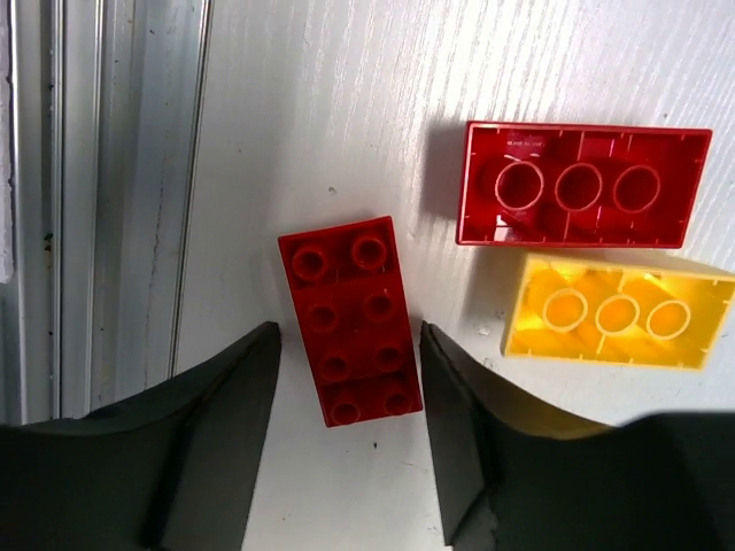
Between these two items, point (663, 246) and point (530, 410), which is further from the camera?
point (663, 246)

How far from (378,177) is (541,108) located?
2.04 inches

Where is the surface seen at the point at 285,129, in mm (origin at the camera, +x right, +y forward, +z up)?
(-24, 130, 45)

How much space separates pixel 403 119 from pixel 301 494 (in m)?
0.143

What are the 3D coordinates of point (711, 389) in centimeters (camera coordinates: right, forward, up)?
(12.9, 16.8, -4.0)

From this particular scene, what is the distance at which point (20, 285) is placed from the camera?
5.55 inches

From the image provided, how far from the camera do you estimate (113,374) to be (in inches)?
6.20

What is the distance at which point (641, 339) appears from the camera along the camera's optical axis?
13.5 cm

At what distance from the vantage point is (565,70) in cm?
12.8

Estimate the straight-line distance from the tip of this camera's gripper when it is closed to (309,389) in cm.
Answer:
2.8

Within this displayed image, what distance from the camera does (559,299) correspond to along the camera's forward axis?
0.128 m

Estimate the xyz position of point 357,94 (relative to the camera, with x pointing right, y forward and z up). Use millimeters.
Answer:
(-3, 128, 54)

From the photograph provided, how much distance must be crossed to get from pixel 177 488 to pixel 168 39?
0.115 meters

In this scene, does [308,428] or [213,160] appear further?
[308,428]

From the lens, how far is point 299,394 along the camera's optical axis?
0.528ft

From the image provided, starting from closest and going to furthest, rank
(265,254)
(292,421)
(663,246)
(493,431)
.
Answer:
(493,431), (663,246), (265,254), (292,421)

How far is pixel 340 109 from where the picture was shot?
0.129 m

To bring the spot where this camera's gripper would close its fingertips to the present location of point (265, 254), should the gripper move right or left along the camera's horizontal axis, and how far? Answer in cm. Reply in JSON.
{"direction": "left", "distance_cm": 2.6}

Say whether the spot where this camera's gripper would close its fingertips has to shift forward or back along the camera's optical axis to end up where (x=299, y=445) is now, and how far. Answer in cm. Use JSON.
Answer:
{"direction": "forward", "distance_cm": 1.9}

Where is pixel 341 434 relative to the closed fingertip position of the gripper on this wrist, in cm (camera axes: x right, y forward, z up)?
(-0.3, 1.8, -4.0)

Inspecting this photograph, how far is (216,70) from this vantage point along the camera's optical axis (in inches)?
4.90

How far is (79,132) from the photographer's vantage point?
0.420 feet

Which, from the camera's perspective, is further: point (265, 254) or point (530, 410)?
point (265, 254)

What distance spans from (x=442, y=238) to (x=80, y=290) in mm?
118

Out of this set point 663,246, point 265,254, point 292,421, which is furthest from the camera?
point 292,421

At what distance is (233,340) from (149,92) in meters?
0.080

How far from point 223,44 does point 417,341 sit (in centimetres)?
10.7
